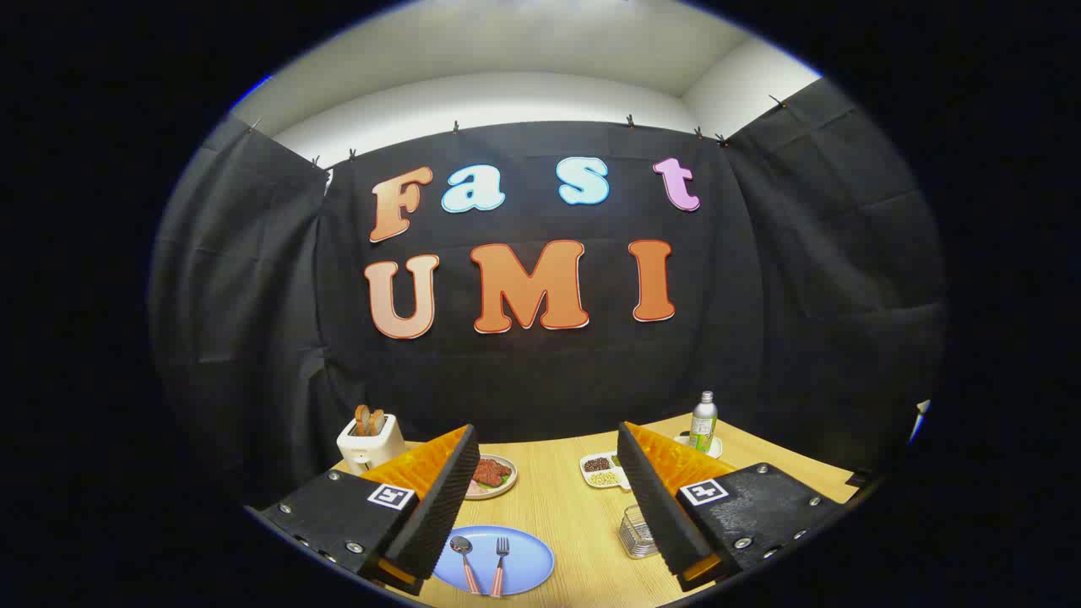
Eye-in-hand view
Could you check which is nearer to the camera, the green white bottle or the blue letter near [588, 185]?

The green white bottle.

